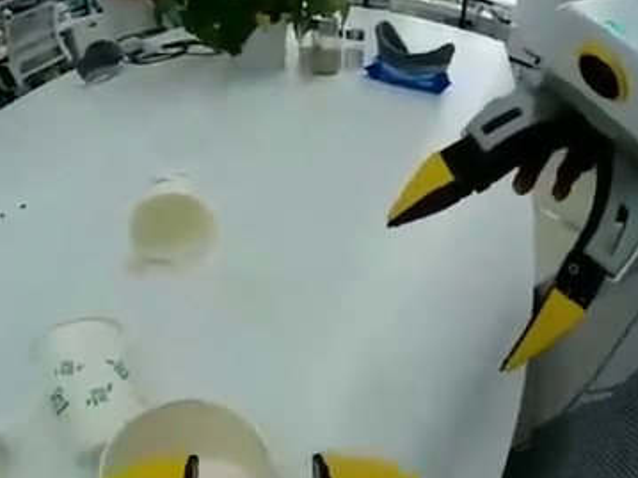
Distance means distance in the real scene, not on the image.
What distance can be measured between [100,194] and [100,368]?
29.2cm

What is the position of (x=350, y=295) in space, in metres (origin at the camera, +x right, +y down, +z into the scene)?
(0.028, 0.048, 0.321)

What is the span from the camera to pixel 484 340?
29.8cm

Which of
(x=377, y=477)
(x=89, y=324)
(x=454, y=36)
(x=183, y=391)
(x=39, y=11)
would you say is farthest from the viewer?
(x=39, y=11)

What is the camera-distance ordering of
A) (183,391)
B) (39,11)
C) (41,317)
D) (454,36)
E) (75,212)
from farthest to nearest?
(39,11) → (454,36) → (75,212) → (41,317) → (183,391)

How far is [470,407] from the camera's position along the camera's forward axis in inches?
9.93

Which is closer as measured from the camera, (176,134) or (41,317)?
(41,317)

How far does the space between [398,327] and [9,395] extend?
0.33m

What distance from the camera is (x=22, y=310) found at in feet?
0.89

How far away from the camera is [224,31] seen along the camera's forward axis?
64.4 centimetres

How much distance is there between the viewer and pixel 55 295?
0.29 metres

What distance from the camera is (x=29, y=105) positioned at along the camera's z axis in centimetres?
66.9

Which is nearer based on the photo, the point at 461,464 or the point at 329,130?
the point at 461,464

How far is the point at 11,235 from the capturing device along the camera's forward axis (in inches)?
13.55

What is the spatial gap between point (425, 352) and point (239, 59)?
699 millimetres

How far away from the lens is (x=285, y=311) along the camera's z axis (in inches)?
11.93

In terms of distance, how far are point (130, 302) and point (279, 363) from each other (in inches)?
5.61

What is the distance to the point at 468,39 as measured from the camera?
1337 mm

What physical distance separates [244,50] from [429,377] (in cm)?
70.7

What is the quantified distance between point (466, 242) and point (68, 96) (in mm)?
848

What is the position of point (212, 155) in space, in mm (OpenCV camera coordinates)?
(-137, -112, 474)

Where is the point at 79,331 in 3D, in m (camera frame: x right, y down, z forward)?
(-0.149, 0.056, 0.195)
